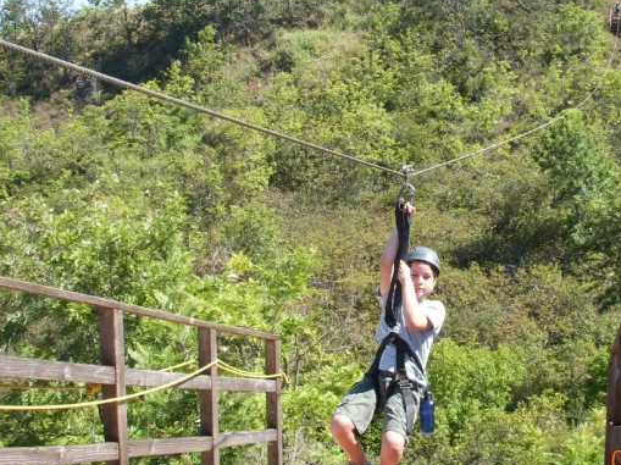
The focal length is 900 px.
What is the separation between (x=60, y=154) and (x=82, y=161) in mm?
1053

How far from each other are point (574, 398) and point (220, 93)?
2630 centimetres

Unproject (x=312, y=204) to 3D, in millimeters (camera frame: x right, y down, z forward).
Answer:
(90, -1000, 31911)

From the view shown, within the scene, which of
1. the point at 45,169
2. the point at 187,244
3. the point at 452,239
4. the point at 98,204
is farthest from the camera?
the point at 45,169

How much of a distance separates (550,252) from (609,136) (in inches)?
279

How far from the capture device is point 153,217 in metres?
14.6

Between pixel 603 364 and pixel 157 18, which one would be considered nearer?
pixel 603 364

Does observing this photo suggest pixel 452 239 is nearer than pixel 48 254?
No

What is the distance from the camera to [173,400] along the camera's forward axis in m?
8.82

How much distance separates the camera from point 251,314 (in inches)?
485

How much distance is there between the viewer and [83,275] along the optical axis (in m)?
13.9

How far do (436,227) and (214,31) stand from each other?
854 inches

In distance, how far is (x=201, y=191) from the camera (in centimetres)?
3045

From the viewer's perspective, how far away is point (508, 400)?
17274mm

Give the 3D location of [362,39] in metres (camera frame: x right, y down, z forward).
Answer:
(2.61, -9.63, 44.39)

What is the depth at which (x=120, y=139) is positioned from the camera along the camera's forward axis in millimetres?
36098

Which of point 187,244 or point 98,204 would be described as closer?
point 98,204

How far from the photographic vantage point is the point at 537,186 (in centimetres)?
2807

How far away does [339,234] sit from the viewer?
28.4 meters

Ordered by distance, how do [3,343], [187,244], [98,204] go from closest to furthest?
1. [3,343]
2. [98,204]
3. [187,244]

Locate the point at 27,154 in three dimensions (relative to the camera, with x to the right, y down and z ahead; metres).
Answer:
(-10.84, -3.01, 35.00)

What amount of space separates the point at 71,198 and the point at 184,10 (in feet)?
98.0

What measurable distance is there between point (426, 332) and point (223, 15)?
4464 cm
